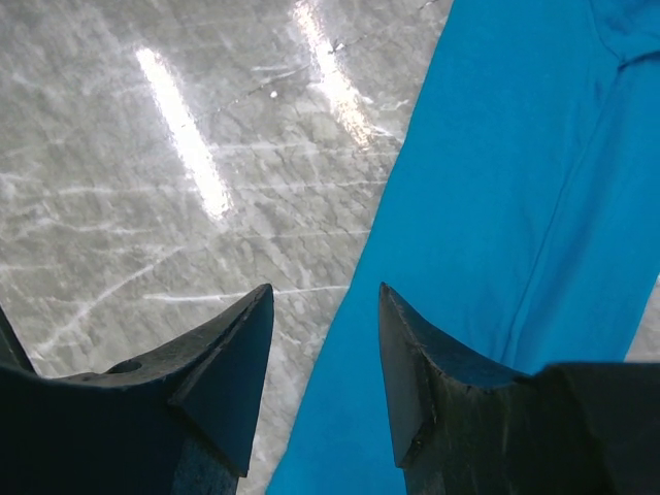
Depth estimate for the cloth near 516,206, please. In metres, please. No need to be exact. That's 0.28 m.
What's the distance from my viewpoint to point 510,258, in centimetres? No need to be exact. I'd estimate 28 cm.
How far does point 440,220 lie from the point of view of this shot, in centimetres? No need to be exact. Somewhere near 28 cm.
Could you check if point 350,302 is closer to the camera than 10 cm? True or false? false
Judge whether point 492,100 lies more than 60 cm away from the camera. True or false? false
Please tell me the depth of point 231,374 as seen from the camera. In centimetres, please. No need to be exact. I'd say 9 cm.
